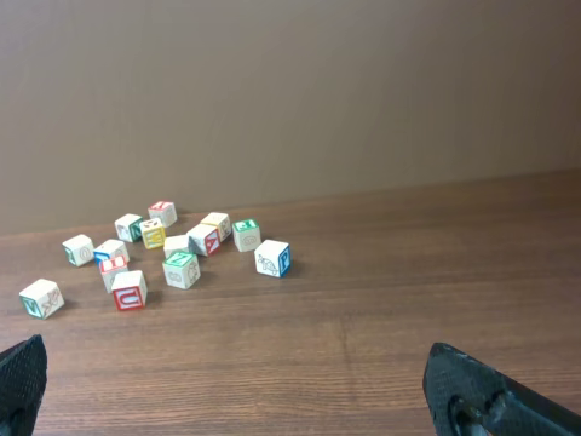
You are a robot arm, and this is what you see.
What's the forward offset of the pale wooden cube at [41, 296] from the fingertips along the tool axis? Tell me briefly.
11.2 in forward.
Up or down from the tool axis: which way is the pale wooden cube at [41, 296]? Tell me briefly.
Move the gripper down.
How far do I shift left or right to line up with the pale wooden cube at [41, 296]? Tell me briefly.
8.6 in left or so.
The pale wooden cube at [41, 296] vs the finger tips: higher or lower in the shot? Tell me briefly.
In the shot, the pale wooden cube at [41, 296] appears higher than the finger tips.
